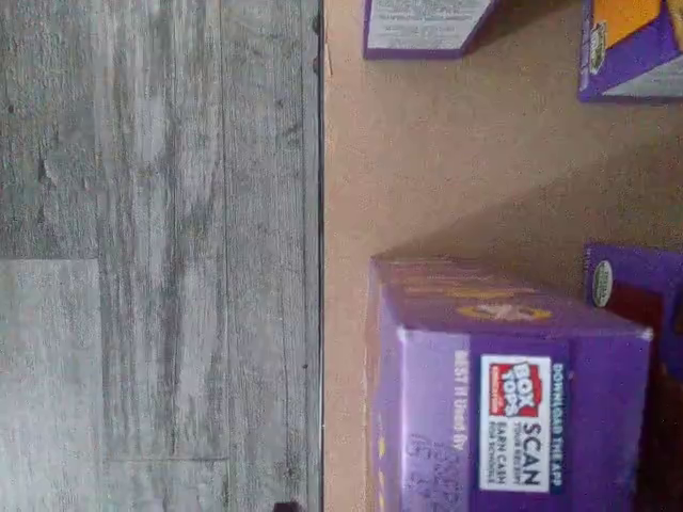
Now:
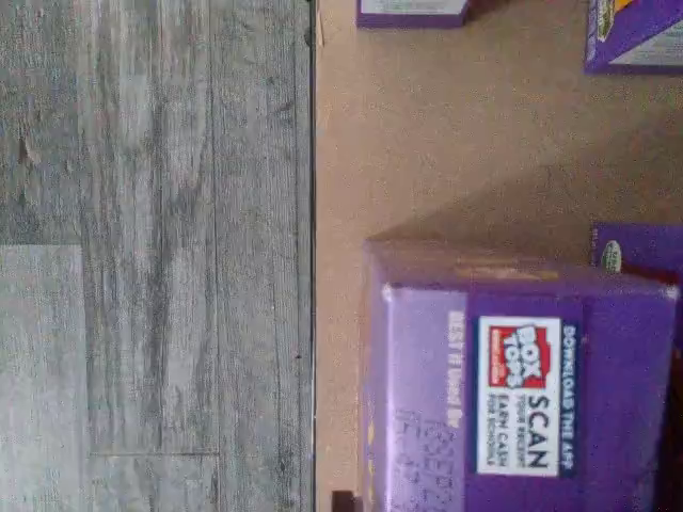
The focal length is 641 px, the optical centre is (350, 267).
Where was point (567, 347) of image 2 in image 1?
[556, 381]
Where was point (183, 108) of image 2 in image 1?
[195, 129]
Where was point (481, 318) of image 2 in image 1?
[483, 356]
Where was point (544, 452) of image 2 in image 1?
[537, 472]
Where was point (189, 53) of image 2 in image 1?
[201, 77]
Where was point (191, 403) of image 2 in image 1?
[203, 410]
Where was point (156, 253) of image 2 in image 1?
[169, 266]
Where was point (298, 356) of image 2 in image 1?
[305, 366]
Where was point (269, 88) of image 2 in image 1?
[278, 110]
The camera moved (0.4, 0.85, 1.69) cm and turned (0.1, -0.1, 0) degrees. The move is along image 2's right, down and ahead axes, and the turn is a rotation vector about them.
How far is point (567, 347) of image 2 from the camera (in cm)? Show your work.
In image 1: (556, 381)
Lens distortion: small
Corrected for the turn = (556, 381) rotated by (-0.1, 0.1, 0) degrees = (557, 382)
Parallax in y = 382 - 347 = 35 px
Pixels from centre = 382 - 267 = 115 px
Depth = (focal length * move down - pixels from centre * move ahead) / parallax = (641 * 0.85 - 115 * 1.69) / 35 = (544.85 - 194.35) / 35 = 350.5 / 35 = 10.0 cm
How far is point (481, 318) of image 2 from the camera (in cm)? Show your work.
In image 1: (483, 356)
Lens distortion: small
Corrected for the turn = (483, 356) rotated by (-0.1, 0.1, 0) degrees = (484, 357)
Parallax in y = 357 - 318 = 39 px
Pixels from centre = 357 - 267 = 90 px
Depth = (focal length * move down - pixels from centre * move ahead) / parallax = (641 * 0.85 - 90 * 1.69) / 39 = (544.85 - 152.1) / 39 = 392.75 / 39 = 10.1 cm
